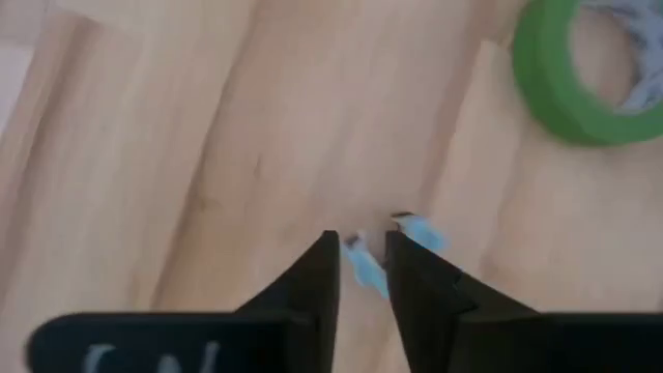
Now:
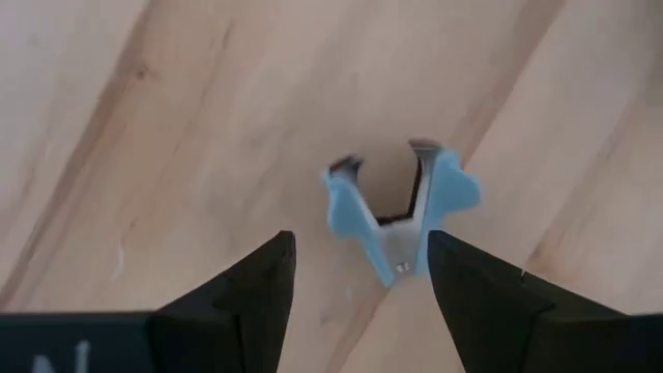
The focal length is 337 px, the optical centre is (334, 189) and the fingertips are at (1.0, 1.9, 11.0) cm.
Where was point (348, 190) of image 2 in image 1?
[364, 255]
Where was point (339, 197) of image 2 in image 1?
[359, 261]
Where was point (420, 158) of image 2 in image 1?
[398, 222]
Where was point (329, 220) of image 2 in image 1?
[356, 277]
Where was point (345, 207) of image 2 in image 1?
[363, 266]
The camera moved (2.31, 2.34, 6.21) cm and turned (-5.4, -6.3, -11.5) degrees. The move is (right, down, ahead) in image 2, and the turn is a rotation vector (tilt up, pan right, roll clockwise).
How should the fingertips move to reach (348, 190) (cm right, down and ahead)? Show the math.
Same point in image 1: (364, 255)
Lens distortion: small
With the camera's turn undone = (364, 255) rotated by (5.4, 6.3, 11.5) degrees = (390, 232)
Shift in x = 390 - 348 = 42 px
Pixels from centre = 390 - 334 = 56 px
Depth = (focal length * move right - pixels from centre * move ahead) / shift = (337 * 2.31 - 56 * 6.21) / 42 = (778.47 - 347.76) / 42 = 430.71 / 42 = 10.3 cm
Right of the camera = (x - centre x) * depth / focal length = (348 - 334) * 10.3 / 337 = 0.4 cm
Down from the camera = (y - centre y) * depth / focal length = (190 - 189) * 10.3 / 337 = 0.0 cm
From the fingertips = (right, down, depth) - fingertips = (0.4, 0.0, 10.3) - (1.0, 1.9, 11.0) = (-0.6, -1.9, -0.7) cm
Between the fingers? no
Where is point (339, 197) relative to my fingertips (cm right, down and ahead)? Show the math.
Same point in image 1: (359, 261)
Lens distortion: small
With the camera's turn undone = (359, 261) rotated by (5.4, 6.3, 11.5) degrees = (384, 236)
Shift in x = 384 - 339 = 45 px
Pixels from centre = 384 - 334 = 50 px
Depth = (focal length * move right - pixels from centre * move ahead) / shift = (337 * 2.31 - 50 * 6.21) / 45 = (778.47 - 310.5) / 45 = 467.97 / 45 = 10.4 cm
Right of the camera = (x - centre x) * depth / focal length = (339 - 334) * 10.4 / 337 = 0.2 cm
Down from the camera = (y - centre y) * depth / focal length = (197 - 189) * 10.4 / 337 = 0.2 cm
From the fingertips = (right, down, depth) - fingertips = (0.2, 0.2, 10.4) - (1.0, 1.9, 11.0) = (-0.8, -1.7, -0.6) cm
Between the fingers? maybe
